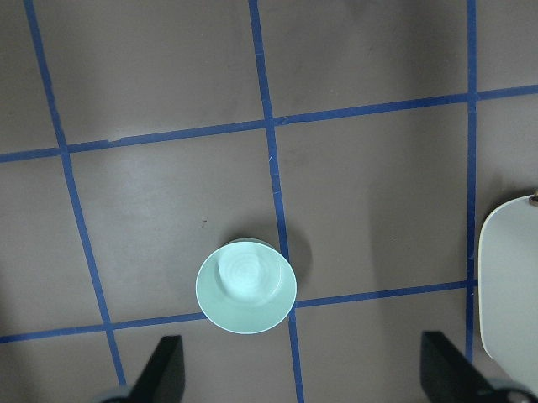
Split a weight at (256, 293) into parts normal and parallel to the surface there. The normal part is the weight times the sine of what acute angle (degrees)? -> 86
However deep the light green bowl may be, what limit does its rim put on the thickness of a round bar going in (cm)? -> 11.0
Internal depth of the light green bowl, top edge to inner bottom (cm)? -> 4.2
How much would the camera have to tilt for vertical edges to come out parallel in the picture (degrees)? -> 76
